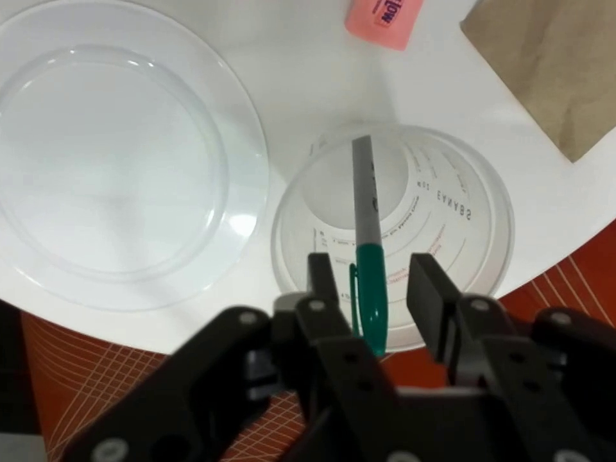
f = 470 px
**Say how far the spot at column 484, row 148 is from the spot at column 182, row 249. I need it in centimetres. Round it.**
~20 centimetres.

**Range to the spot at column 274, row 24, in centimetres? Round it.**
~26 centimetres.

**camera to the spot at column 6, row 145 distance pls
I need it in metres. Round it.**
~0.27 metres.

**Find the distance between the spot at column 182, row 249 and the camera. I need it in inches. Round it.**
~12 inches.

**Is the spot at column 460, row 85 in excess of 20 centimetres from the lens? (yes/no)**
Yes.

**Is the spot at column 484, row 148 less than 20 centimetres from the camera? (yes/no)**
No.

